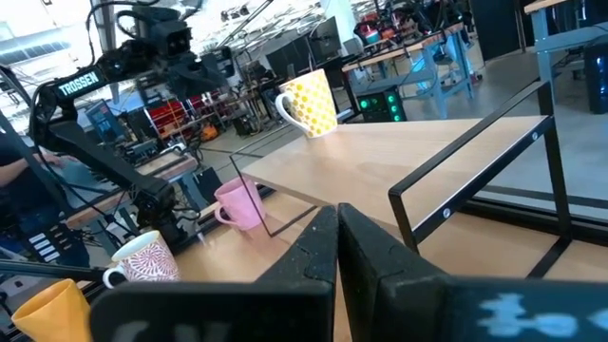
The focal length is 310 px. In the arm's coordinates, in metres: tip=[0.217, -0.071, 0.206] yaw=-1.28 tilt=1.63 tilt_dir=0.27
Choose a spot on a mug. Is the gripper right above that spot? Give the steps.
Mug: pixel (307, 91)
Spot straight below the gripper: below the image
Offset right in the image ≈ 0.002 m
Offset up in the image ≈ 0.444 m
Image right, in the arm's axes = (cos(yaw), sin(yaw)) = (cos(-1.28), sin(-1.28)) = (0.287, -0.958)
Image up, in the arm's axes = (-sin(yaw), cos(yaw)) = (0.958, 0.287)
Move = offset right · image right + offset up · image up = 0.002 · (0.287, -0.958) + 0.444 · (0.958, 0.287) = (0.426, 0.126) m
Goal = tip + move = (0.217, -0.071) + (0.426, 0.126) = (0.643, 0.055) m
Distance to move = √(0.426² + 0.126²) = 0.444 m
Lined up (within 0.02 m)? 0.444 ≥ 0.02, so no
